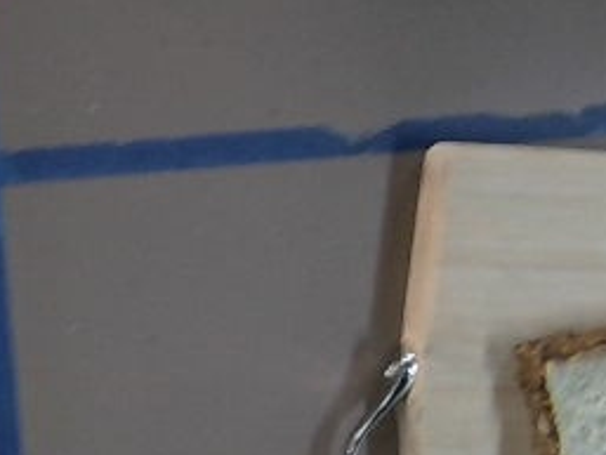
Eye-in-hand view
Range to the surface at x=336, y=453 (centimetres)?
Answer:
In this image, the depth of the surface at x=336, y=453 is roughly 35.2 centimetres.
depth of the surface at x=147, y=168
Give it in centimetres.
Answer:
The range from the camera to the surface at x=147, y=168 is 32.2 centimetres.
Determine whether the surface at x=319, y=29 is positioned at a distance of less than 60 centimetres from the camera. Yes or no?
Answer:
Yes.
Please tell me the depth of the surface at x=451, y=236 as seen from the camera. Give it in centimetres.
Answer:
From where the picture was taken, the surface at x=451, y=236 is about 33.8 centimetres away.
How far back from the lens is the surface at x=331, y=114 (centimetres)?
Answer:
The distance between the lens and the surface at x=331, y=114 is 33.6 centimetres.
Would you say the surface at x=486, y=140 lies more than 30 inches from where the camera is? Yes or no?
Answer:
No.
